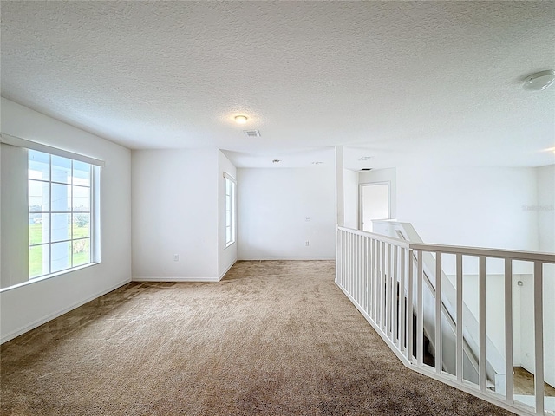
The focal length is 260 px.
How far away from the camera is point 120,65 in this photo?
183cm

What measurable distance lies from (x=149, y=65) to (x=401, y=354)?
2.90 m

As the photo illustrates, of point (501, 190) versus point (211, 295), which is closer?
point (211, 295)

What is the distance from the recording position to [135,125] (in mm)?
3121

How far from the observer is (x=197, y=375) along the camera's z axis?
6.13ft

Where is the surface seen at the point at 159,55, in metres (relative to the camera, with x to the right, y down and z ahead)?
(-0.78, -1.01, 1.72)

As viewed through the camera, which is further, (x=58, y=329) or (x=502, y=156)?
(x=502, y=156)

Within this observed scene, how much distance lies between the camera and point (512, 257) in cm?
151

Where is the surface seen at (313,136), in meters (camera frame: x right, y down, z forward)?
(0.51, -1.01, 3.67)

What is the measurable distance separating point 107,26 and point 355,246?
123 inches

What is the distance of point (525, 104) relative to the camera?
252cm

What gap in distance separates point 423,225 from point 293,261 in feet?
10.5

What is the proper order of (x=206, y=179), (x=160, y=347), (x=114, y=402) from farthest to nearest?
(x=206, y=179)
(x=160, y=347)
(x=114, y=402)

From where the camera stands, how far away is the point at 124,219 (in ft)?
13.9

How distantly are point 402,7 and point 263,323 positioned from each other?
2763 mm

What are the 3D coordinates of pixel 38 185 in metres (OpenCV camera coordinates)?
(-2.54, -0.24, 2.76)

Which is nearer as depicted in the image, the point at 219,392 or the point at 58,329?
the point at 219,392

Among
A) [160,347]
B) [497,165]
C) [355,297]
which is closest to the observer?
[160,347]

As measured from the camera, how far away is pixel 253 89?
86.9 inches

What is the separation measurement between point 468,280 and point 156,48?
720 centimetres

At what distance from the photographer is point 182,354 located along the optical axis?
7.05 feet

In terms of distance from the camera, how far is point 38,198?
9.04 feet

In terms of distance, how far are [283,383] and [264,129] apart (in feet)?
8.89
